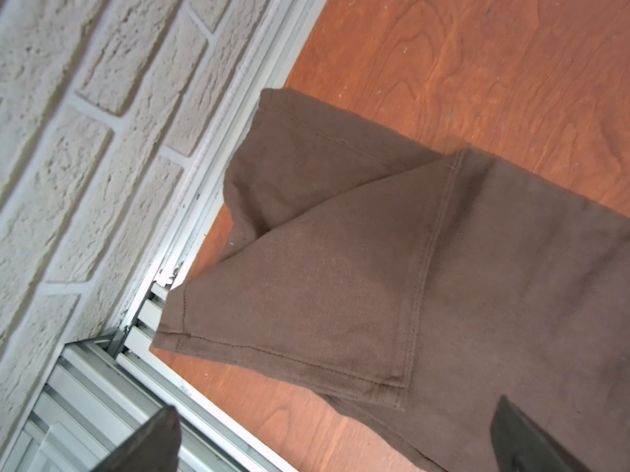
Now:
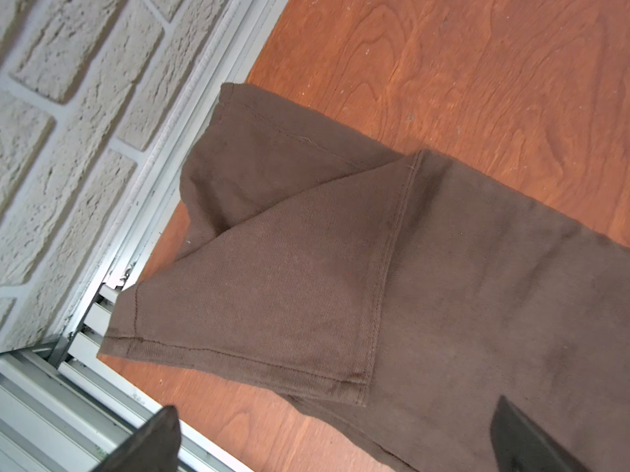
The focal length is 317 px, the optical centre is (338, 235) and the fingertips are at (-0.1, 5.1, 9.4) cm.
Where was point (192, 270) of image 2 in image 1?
[235, 271]
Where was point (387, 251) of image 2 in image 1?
[426, 254]
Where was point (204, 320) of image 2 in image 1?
[246, 319]
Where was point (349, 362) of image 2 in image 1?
[387, 365]
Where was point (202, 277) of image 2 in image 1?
[244, 278]
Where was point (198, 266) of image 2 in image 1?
[240, 266]
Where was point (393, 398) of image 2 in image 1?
[432, 403]
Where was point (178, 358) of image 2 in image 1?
[222, 354]
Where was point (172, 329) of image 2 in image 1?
[217, 326]
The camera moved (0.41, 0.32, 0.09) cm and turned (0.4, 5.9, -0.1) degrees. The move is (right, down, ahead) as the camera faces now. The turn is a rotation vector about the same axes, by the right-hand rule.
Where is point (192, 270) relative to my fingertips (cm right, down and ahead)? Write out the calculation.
Match in image 1: (235, 271)
Lens distortion: small
Without the rotation = (235, 271) rotated by (-0.4, -5.9, 0.1) degrees = (197, 275)
Disparity in x = 197 - 192 = 5 px, too small to triangulate
Depth ≈ 27.4 cm
Right of the camera ≈ -12.6 cm
Down from the camera ≈ 2.8 cm
Offset = (right, down, depth) - fingertips = (-12.6, 2.8, 27.4) - (-0.1, 5.1, 9.4) = (-12.5, -2.3, 18.0) cm
Between the fingers? no
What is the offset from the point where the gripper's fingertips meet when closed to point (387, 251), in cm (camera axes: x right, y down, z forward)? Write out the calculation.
Match in image 1: (426, 254)
Lens distortion: small
Without the rotation = (426, 254) rotated by (-0.4, -5.9, 0.1) degrees = (392, 256)
Disparity in x = 392 - 387 = 5 px, too small to triangulate
Depth ≈ 26.6 cm
Right of the camera = (x - centre x) × depth / focal length = (387 - 338) × 26.6 / 317 = 4.1 cm
Down from the camera = (y - centre y) × depth / focal length = (251 - 235) × 26.6 / 317 = 1.3 cm
Offset = (right, down, depth) - fingertips = (4.1, 1.3, 26.6) - (-0.1, 5.1, 9.4) = (4.2, -3.8, 17.2) cm
Between the fingers? no
